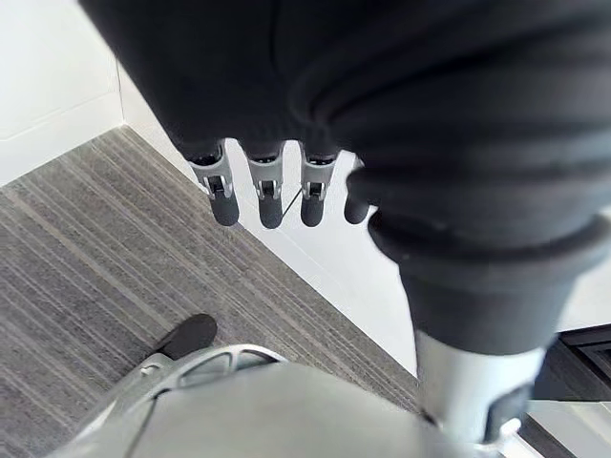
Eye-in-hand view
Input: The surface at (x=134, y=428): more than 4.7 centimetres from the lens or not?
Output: Yes.
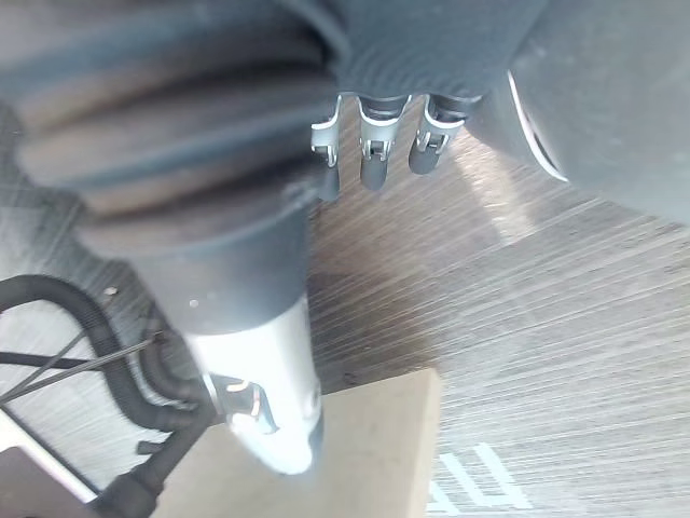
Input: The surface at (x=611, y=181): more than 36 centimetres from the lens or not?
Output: No.
